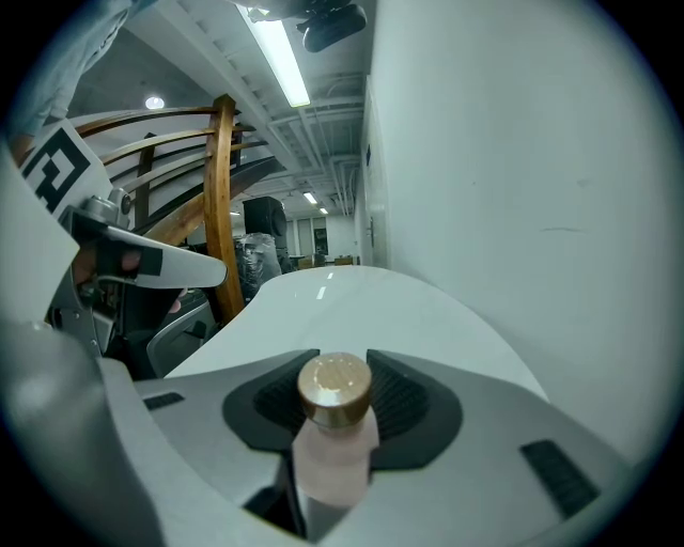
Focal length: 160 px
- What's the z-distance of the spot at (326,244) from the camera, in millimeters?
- about 2987 millimeters
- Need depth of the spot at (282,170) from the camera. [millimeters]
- about 1860 millimeters
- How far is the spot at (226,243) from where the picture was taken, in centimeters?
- about 91.6 centimeters
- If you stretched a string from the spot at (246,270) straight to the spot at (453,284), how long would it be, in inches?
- about 59.2 inches
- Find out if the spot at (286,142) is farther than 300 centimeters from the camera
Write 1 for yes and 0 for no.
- 0
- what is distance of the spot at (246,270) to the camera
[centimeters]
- about 132.6 centimeters
